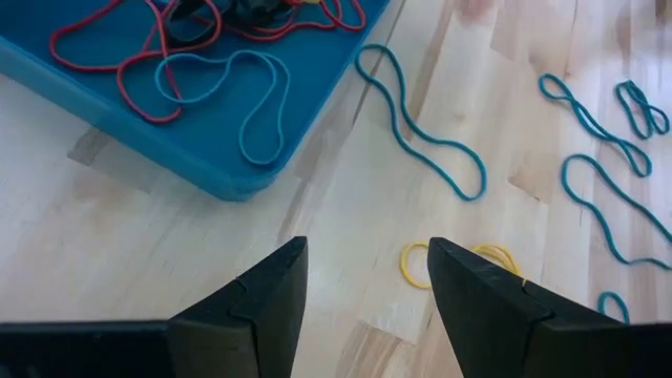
How far does the hand have to reach forward to get level with the curved stretch @ (431, 140), in cm? Just the number. 15.9
Do we move right or left to line up with the curved stretch @ (431, 140)? right
Along the gripper's own up/down axis, how far is the curved stretch @ (431, 140) from the gripper's pointing line, in cm? 0.5 up
